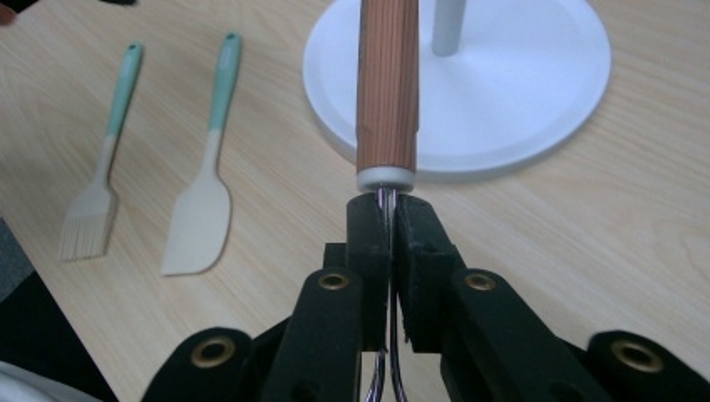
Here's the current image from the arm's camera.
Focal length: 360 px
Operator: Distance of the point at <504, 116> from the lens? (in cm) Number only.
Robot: 22
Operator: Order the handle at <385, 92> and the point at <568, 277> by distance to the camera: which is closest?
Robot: handle at <385, 92>
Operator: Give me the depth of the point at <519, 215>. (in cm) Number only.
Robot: 21
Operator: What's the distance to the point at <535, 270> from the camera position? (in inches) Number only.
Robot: 8
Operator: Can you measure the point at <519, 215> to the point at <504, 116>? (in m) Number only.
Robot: 0.06
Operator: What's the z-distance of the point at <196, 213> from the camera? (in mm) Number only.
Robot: 236
